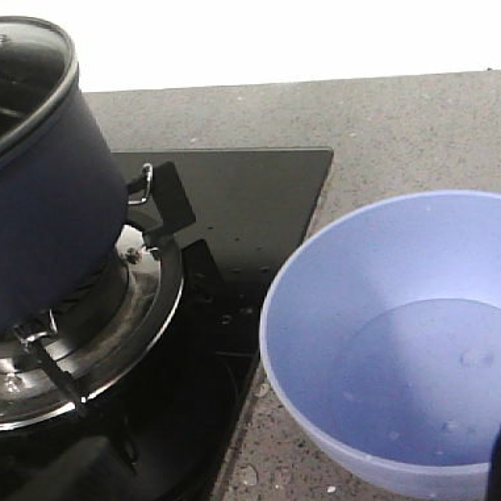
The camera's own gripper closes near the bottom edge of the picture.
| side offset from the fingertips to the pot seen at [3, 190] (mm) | 124 left |
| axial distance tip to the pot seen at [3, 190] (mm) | 174 |
